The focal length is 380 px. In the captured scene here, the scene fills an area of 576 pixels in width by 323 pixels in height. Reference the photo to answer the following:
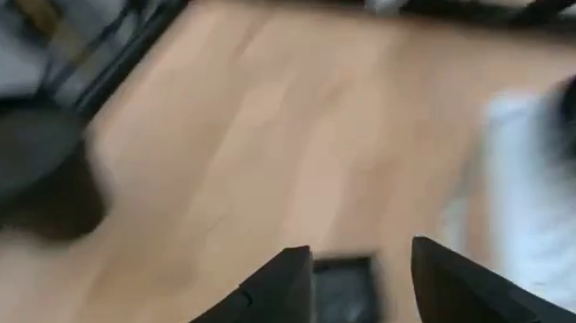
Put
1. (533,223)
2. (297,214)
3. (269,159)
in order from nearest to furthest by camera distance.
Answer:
1. (533,223)
2. (297,214)
3. (269,159)

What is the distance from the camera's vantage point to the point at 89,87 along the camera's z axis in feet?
1.569

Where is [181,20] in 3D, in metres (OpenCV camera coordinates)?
(-0.158, -0.210, 0.598)

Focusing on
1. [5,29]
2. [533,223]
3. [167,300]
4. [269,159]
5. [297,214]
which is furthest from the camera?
[5,29]

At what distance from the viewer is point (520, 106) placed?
253mm

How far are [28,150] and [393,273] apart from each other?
0.315m

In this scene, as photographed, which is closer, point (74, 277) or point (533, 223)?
point (533, 223)

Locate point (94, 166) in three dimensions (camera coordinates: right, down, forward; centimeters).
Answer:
(-16.9, 0.5, 35.0)

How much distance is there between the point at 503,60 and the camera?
19.85 inches

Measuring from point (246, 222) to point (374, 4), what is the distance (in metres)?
0.405

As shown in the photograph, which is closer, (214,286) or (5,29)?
(214,286)

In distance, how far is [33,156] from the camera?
0.316 m

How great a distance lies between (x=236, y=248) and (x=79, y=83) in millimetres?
298

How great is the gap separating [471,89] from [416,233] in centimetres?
23.1

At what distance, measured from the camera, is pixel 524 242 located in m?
0.187

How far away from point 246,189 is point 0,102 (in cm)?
21.9

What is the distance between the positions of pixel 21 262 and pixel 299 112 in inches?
12.16

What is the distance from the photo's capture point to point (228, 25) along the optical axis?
584 mm

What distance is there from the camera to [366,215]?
361mm

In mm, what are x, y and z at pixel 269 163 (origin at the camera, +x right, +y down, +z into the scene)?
(-19, 3, 410)

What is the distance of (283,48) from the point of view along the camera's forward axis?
1.774 ft

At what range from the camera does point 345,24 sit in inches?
22.69

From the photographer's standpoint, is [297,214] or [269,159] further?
[269,159]
